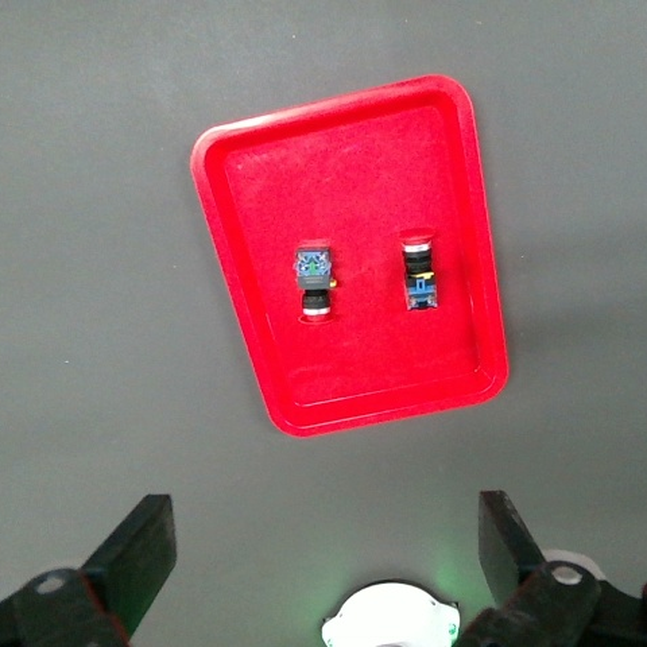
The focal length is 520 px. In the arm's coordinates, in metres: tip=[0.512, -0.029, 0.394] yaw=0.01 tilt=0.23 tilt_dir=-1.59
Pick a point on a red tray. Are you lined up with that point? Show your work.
Red tray: at (355, 171)
Going straight down, the gripper lands at: (353, 268)
Offset right in the image ~ 0.004 m
Offset up in the image ~ 0.097 m
Image right, in the arm's axes = (cos(yaw), sin(yaw)) = (cos(0.01), sin(0.01)) = (1.000, 0.010)
Image up, in the arm's axes = (-sin(yaw), cos(yaw)) = (-0.010, 1.000)
Move = offset right * image right + offset up * image up = 0.004 * (1.000, 0.010) + 0.097 * (-0.010, 1.000) = (0.003, 0.097) m
Goal = tip + move = (0.512, -0.029) + (0.003, 0.097) = (0.515, 0.068) m
Distance to move = sqrt(0.003**2 + 0.097**2) = 0.097 m
Lined up (within 0.02 m)? 0.097 >= 0.02, so no
